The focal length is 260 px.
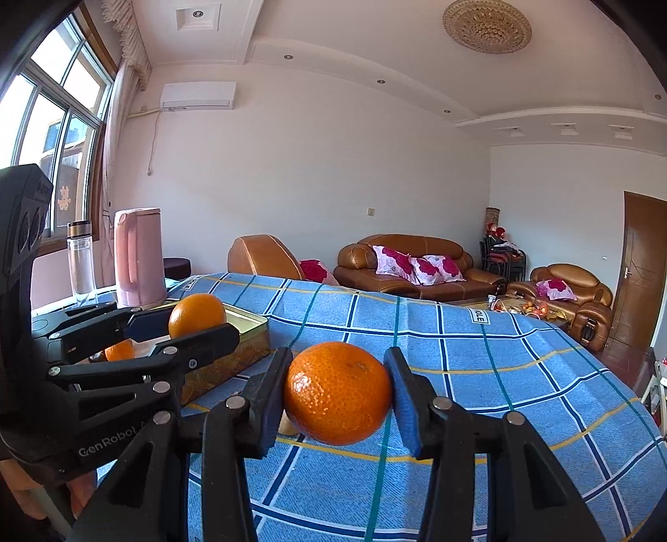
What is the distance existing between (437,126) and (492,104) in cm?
95.9

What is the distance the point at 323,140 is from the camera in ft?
8.173

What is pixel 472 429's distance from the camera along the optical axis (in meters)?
0.059

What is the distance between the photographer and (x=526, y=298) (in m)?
2.449

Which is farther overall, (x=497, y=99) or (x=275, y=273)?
(x=497, y=99)

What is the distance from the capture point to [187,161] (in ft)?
6.493

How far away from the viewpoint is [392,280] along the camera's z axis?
227.5 cm

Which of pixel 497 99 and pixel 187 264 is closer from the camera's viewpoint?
pixel 187 264

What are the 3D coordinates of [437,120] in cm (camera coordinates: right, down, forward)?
(149.3, -247.6, 300.8)

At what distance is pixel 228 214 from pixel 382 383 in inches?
101.73

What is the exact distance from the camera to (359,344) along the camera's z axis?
385 millimetres

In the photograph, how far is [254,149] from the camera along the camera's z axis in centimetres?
223.0

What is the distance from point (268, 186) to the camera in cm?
240.0

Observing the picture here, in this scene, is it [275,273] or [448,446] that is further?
[275,273]

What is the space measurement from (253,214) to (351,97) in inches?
72.86

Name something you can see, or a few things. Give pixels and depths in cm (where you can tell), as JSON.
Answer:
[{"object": "dimpled mandarin", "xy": [338, 392], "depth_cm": 8.4}, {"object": "clear bottle", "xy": [81, 259]}]

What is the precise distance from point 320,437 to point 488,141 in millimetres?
4980

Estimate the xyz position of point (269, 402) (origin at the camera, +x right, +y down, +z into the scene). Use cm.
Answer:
(-2.2, 3.9, 7.7)
